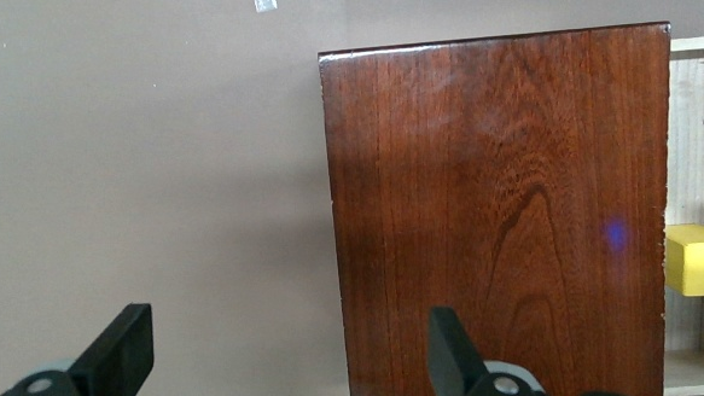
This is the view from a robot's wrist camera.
How far apart are the jaw tips and the yellow block? Roughly is fine. Answer: 0.42 m
